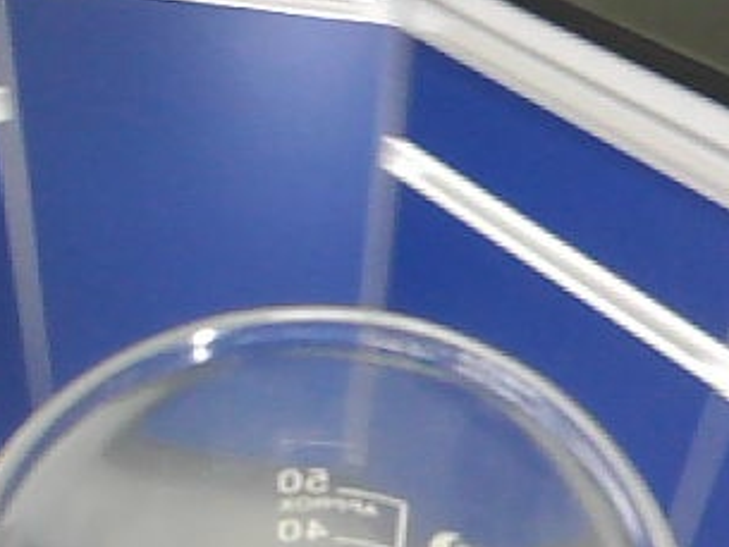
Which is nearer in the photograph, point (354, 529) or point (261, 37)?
point (354, 529)

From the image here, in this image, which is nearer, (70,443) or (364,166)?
(70,443)

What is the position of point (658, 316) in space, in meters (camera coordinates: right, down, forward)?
(0.230, 0.034, 0.942)

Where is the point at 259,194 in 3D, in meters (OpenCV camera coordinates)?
(-0.104, -0.078, 1.180)

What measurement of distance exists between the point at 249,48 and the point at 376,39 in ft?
0.38

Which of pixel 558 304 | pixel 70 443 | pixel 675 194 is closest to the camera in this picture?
pixel 70 443

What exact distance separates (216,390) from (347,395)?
14mm

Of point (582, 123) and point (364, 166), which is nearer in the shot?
point (582, 123)

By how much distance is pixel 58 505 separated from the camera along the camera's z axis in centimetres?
11.3

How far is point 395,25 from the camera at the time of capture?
1.06 meters

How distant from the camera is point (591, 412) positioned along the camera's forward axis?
1.02 meters

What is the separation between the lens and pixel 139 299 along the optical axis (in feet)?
4.16

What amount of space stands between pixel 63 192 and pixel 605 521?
113.7 centimetres

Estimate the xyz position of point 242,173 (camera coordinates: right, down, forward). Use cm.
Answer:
(-11.9, -9.8, 116.7)

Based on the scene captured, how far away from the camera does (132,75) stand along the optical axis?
1.11 m

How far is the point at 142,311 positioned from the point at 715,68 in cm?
68.7

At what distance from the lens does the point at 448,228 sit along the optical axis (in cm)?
110.6

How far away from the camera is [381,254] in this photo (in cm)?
120.3

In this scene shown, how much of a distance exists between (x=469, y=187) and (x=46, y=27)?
0.41m

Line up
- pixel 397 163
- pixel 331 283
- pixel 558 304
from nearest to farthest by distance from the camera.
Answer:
pixel 558 304, pixel 397 163, pixel 331 283

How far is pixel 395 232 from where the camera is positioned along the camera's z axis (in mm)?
1173

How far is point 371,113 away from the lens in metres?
1.12

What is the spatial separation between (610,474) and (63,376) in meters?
1.29
